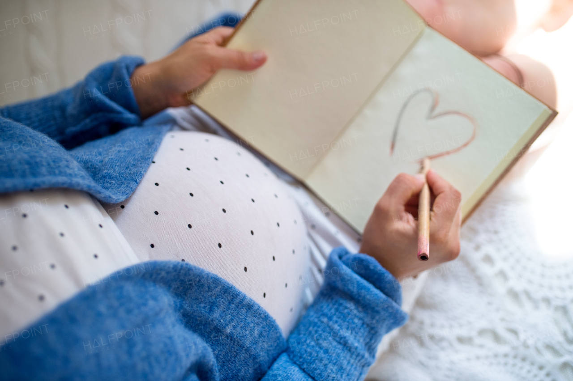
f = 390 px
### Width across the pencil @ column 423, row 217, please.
0.4 inches

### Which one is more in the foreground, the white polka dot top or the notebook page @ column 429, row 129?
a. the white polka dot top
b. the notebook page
a.

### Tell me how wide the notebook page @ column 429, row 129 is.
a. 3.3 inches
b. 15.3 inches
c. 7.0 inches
c.

